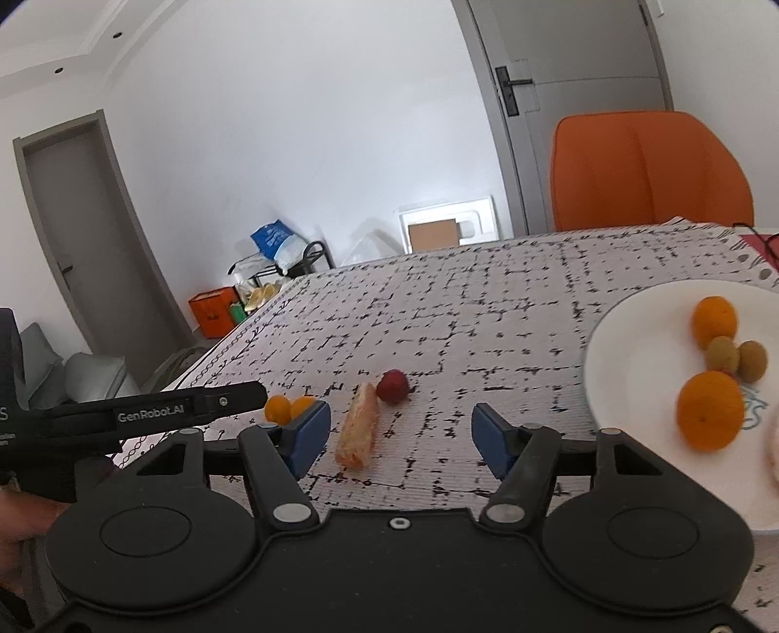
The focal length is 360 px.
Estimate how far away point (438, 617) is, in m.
0.035
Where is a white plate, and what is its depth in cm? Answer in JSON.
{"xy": [628, 370], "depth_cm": 19.0}
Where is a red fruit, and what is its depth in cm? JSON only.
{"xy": [392, 386], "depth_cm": 25.3}
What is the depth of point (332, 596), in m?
0.039
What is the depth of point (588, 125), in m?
0.579
